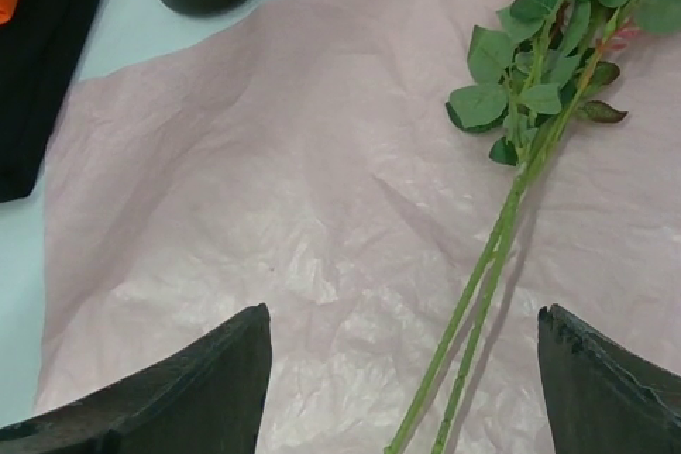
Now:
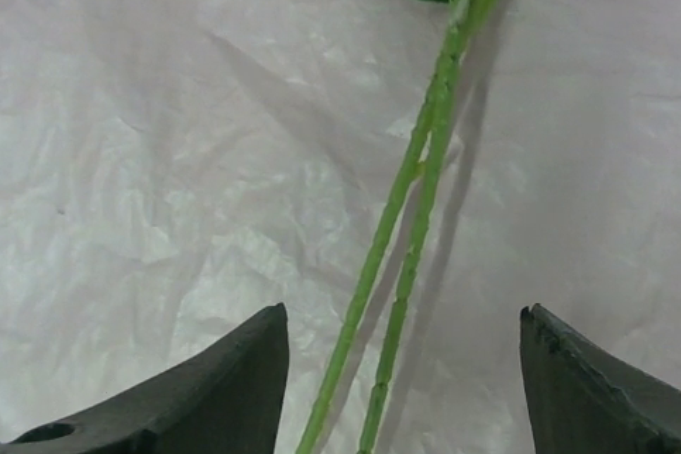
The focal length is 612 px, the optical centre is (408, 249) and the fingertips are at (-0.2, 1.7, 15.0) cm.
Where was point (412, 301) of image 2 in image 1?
[482, 336]
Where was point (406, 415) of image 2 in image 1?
[473, 406]
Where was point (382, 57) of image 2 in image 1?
[475, 195]
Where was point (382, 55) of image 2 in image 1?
[475, 194]
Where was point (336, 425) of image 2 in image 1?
[428, 410]
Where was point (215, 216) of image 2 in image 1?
[365, 278]
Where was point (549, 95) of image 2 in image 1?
[574, 222]
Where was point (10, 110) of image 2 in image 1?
[253, 209]
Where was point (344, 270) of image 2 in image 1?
[442, 315]
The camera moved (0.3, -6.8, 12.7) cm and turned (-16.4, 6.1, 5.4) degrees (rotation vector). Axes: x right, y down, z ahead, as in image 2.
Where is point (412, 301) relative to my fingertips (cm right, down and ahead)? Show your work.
Match in image 1: (482, 336)
Lens distortion: small
With the camera's turn undone = (482, 336) rotated by (16.4, -6.1, -5.4) degrees = (416, 155)
Shift in y = 155 − 301 = -146 px
Pixels from centre = 155 − 249 = -94 px
Depth = (focal length × move down − pixels from centre × move ahead) ÷ shift = (612 × (-6.8) − (-94) × 12.7) ÷ (-146) = (-4161.6 − (-1193.8)) ÷ (-146) = -2967.8 ÷ (-146) = 20.3 cm
Right of the camera = (x − centre x) × depth ÷ focal length = (412 − 408) × 20.3 ÷ 612 = 0.1 cm
Down from the camera = (y − centre y) × depth ÷ focal length = (301 − 249) × 20.3 ÷ 612 = 1.7 cm
From the fingertips = (right, down, depth) − fingertips = (0.1, 1.7, 20.3) − (-0.2, 1.7, 15.0) = (0.3, 0.0, 5.3) cm
Between the fingers? no
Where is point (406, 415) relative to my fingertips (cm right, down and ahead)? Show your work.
Match in image 1: (473, 406)
Lens distortion: small
With the camera's turn undone = (473, 406) rotated by (16.4, -6.1, -5.4) degrees = (412, 224)
Shift in y = 224 − 415 = -191 px
Pixels from centre = 224 − 249 = -25 px
Depth = (focal length × move down − pixels from centre × move ahead) ÷ shift = (612 × (-6.8) − (-25) × 12.7) ÷ (-191) = (-4161.6 − (-317.5)) ÷ (-191) = -3844.1 ÷ (-191) = 20.1 cm
Right of the camera = (x − centre x) × depth ÷ focal length = (406 − 408) × 20.1 ÷ 612 = -0.1 cm
Down from the camera = (y − centre y) × depth ÷ focal length = (415 − 249) × 20.1 ÷ 612 = 5.5 cm
From the fingertips = (right, down, depth) − fingertips = (-0.1, 5.5, 20.1) − (-0.2, 1.7, 15.0) = (0.1, 3.8, 5.1) cm
Between the fingers? no
